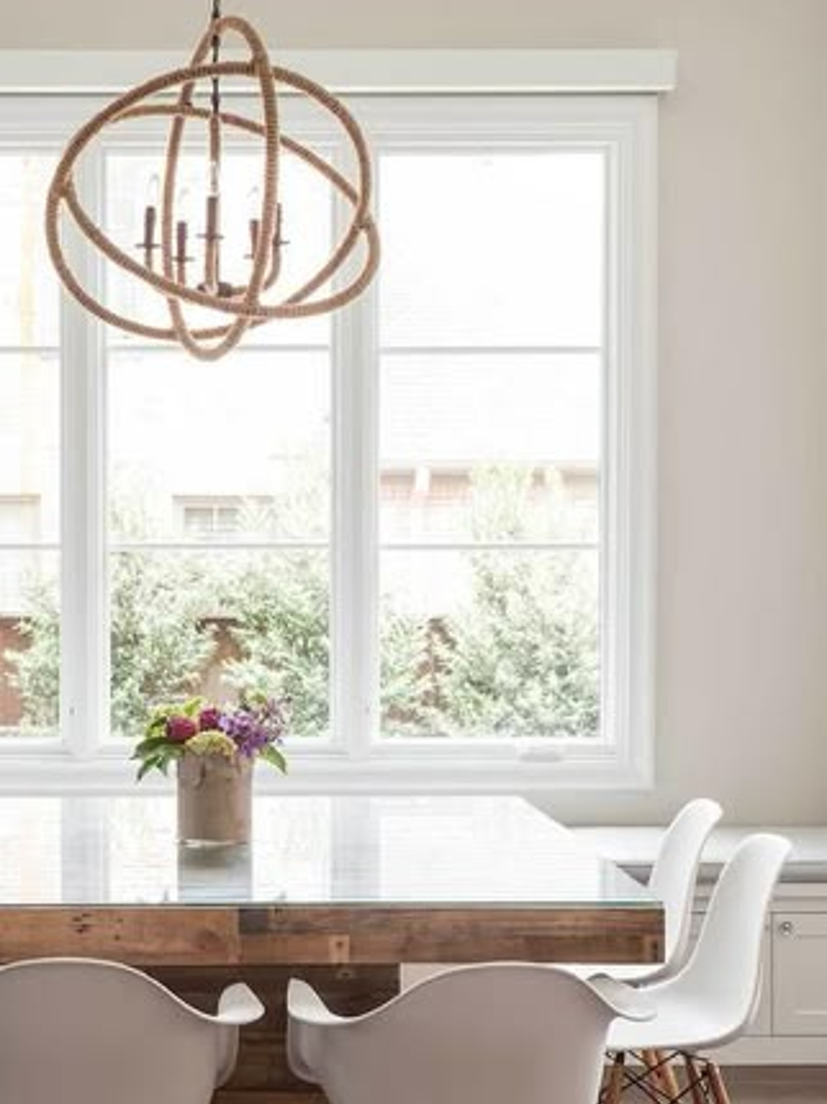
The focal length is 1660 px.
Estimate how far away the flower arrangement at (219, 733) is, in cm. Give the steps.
Opposite edges: (137, 740), (284, 734)
True size ≈ 31.3 cm
Size in the image = √((284 − 137)² + (740 − 734)²) = 147 px
Depth = focal length × true size / size in the image = 1660 × 31.3 / 147 = 353.5 cm
